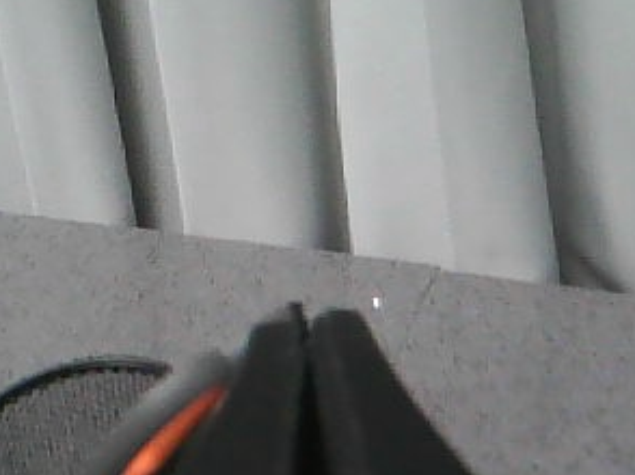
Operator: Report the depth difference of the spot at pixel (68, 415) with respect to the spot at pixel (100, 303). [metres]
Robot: -0.218
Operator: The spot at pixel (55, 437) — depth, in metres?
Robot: 0.417
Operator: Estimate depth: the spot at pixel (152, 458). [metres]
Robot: 0.324
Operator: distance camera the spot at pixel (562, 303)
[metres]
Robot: 0.605
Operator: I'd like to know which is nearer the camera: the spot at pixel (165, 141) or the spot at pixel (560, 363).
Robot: spot at pixel (560, 363)
